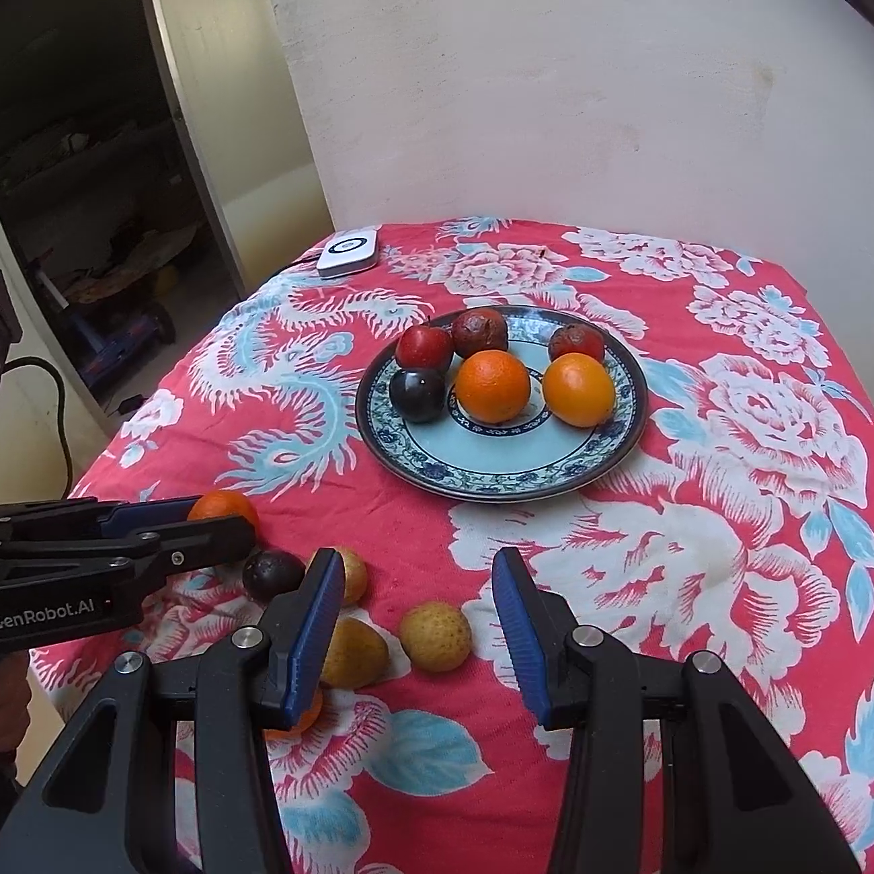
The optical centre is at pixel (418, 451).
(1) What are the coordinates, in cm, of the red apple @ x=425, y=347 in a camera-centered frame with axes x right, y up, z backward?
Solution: (0.2, 5.4, -20.8)
